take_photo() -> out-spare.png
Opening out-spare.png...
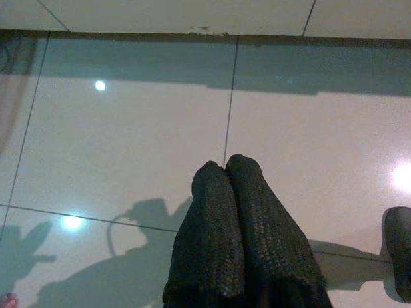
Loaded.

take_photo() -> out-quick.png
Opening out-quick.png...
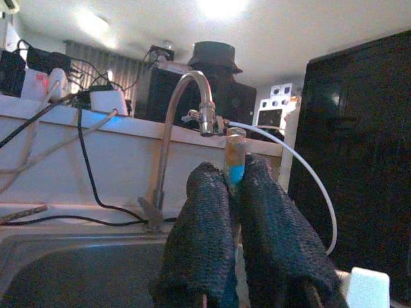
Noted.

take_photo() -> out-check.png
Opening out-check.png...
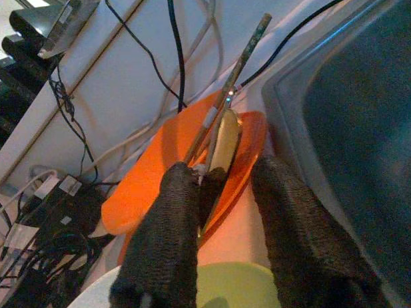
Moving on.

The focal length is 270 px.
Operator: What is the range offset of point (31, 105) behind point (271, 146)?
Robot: 224 millimetres.
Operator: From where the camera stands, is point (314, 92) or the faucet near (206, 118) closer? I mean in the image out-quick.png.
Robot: The faucet near (206, 118).
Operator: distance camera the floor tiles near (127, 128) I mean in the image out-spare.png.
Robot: 700 millimetres.
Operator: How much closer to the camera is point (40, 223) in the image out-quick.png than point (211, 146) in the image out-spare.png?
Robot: 148 millimetres.
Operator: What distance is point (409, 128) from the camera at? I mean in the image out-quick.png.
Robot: 426 millimetres.
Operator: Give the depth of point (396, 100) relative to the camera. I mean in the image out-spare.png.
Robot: 606 millimetres.
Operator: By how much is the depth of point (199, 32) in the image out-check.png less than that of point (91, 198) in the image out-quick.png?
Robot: 173 millimetres.
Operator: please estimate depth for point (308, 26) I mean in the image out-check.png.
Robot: 367 millimetres.
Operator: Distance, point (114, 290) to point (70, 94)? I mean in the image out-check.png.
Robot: 487 millimetres.
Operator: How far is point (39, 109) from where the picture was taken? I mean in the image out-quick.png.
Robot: 480 millimetres.
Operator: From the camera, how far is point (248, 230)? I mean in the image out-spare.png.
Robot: 62 millimetres.
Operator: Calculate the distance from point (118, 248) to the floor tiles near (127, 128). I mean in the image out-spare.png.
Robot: 301 millimetres.
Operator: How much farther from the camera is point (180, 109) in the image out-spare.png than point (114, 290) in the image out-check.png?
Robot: 627 millimetres.
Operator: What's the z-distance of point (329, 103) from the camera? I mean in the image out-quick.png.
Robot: 566 millimetres.
